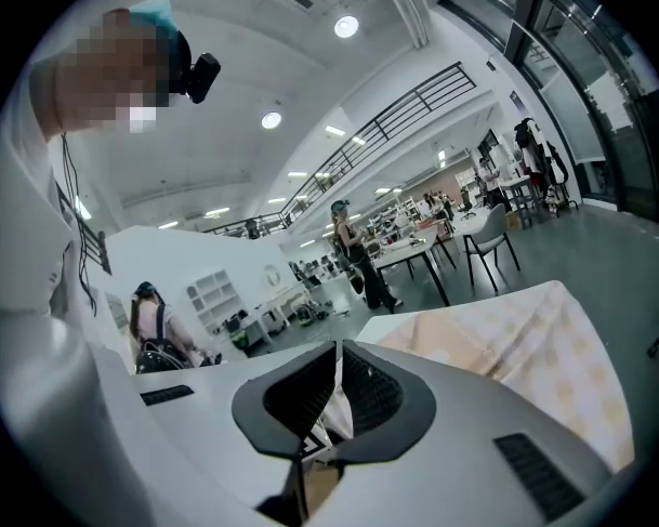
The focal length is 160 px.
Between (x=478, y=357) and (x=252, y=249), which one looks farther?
(x=252, y=249)

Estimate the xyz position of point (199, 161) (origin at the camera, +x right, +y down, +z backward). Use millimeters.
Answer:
(-4255, -3263, -4021)

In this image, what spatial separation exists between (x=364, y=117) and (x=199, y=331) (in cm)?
626.4

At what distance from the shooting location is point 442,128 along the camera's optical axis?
2402mm

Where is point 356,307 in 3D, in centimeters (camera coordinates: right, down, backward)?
(47.9, 79.5, -282.9)

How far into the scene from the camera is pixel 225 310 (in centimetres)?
303.7

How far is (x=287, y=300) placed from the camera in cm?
382.4

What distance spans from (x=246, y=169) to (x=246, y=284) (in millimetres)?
4862

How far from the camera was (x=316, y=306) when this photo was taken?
380.1 centimetres

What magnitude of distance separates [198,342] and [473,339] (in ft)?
12.30

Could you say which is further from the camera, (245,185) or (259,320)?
(245,185)

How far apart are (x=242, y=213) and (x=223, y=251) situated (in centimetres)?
564.5

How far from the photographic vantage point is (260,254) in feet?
13.63

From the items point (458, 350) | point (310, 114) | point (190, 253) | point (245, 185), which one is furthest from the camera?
point (245, 185)

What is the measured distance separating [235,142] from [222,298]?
15.588ft

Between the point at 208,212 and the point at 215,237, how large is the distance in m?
4.54

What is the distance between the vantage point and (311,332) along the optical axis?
277.8 centimetres

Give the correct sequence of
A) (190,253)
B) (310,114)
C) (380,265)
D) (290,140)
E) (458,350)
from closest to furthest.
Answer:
1. (458,350)
2. (380,265)
3. (190,253)
4. (310,114)
5. (290,140)

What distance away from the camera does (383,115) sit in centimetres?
315.8

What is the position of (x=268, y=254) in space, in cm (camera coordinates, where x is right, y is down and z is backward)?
(-166.5, -23.6, -435.2)

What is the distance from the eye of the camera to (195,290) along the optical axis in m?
2.73

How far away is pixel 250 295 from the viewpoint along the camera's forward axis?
11.635 ft
